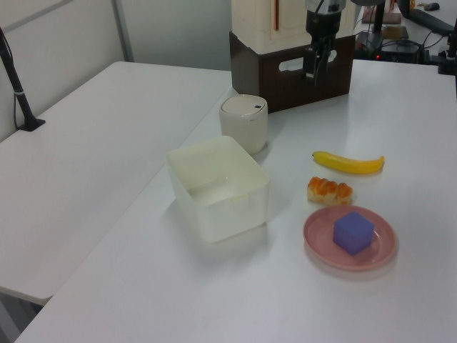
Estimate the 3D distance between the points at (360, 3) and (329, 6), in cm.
10.4
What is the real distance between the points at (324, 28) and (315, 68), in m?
0.10
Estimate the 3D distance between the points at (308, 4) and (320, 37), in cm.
7.6
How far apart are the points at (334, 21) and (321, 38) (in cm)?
4.7
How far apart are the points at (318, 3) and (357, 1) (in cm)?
11.7
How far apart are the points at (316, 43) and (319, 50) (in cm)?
1.9
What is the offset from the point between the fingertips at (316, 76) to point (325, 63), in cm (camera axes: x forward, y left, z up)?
0.3, -2.4, 3.3
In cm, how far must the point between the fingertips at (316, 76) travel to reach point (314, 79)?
4.3
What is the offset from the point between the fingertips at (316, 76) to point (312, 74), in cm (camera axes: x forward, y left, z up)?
-5.1, 2.0, -0.8
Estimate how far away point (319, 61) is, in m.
1.01
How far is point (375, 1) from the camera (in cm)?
80.3
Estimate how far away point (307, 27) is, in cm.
97.9
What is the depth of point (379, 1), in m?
0.81
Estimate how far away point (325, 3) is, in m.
0.91
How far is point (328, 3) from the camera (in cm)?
90.8
